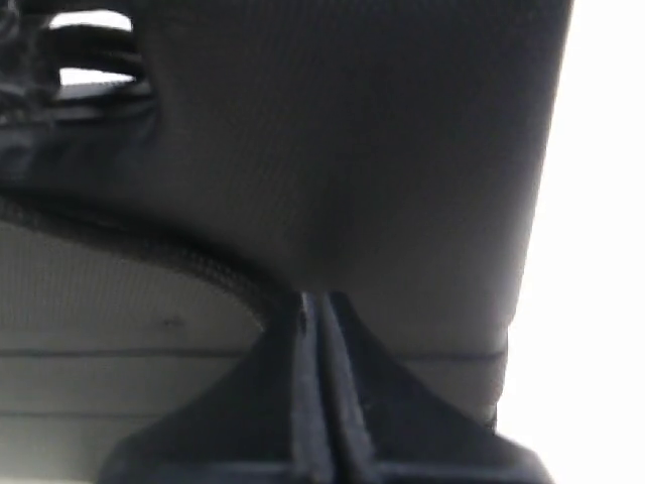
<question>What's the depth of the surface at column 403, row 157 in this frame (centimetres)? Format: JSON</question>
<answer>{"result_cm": 10.9}</answer>
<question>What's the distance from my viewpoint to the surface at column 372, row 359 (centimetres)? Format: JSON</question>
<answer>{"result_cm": 8.4}</answer>
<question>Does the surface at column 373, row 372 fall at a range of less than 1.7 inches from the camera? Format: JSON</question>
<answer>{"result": false}</answer>
